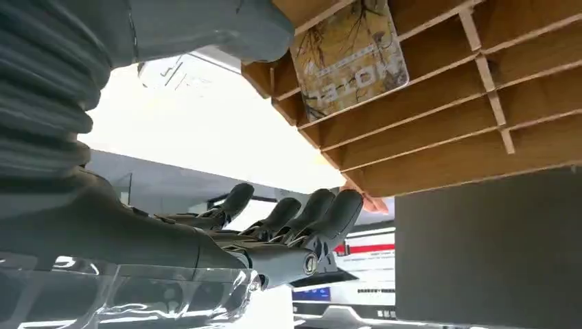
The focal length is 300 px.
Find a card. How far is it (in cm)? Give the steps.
Position in the image: (346, 57)
Edge pixels: (297, 75), (396, 37)
Span in the image = sqrt((396 - 297)**2 + (75 - 37)**2) = 106 px
Real span ~ 5.2 cm
Depth = focal length * real span / span in the image = 300 * 5.2 / 106 = 14.7 cm
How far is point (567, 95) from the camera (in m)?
0.15
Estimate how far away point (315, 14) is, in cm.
13.0
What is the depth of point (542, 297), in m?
0.21
